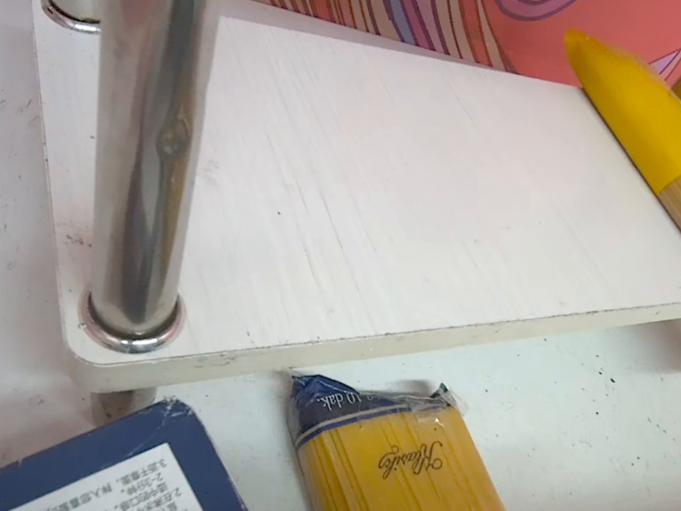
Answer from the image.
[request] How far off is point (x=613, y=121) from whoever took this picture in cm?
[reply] 43
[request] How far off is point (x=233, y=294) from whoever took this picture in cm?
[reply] 20
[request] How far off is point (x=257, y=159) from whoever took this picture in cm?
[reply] 25
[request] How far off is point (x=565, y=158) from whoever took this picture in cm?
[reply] 37
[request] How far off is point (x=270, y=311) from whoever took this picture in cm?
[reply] 20
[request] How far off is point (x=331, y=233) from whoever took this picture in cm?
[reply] 24
